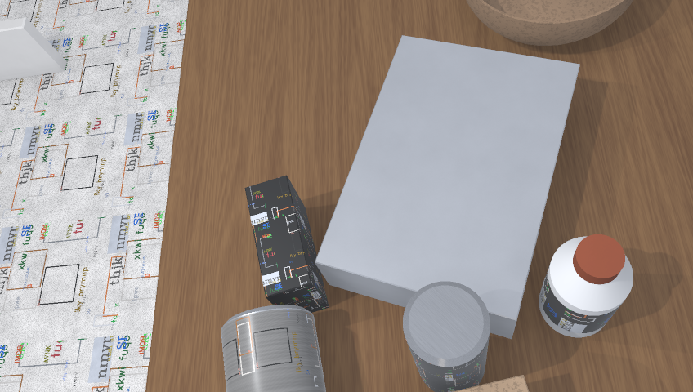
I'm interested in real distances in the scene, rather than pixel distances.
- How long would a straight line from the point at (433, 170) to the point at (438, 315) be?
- 15.8 cm.
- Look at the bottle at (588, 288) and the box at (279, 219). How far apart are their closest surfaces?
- 17.3 cm.
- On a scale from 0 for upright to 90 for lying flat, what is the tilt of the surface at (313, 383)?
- 28°.
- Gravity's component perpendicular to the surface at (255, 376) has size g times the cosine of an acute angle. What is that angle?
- 7°.
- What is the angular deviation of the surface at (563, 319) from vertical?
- 0°.
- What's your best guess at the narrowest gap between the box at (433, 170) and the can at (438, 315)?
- 0.6 cm.
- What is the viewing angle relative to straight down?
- 28°.
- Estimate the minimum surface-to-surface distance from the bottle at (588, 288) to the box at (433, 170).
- 1.3 cm.
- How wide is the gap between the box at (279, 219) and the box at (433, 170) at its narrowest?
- 0.5 cm.
